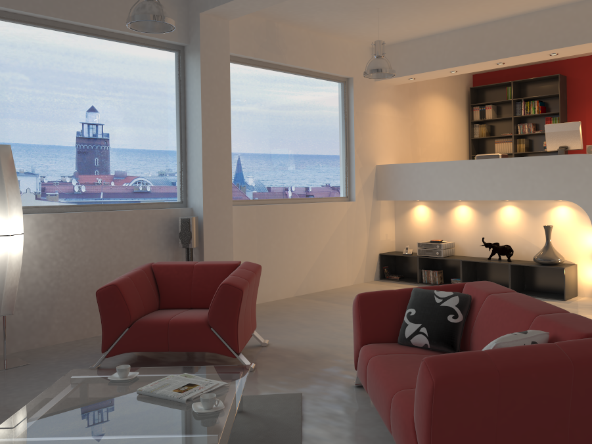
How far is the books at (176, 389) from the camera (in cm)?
315.6
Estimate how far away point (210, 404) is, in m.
2.841
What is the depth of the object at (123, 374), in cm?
338.4
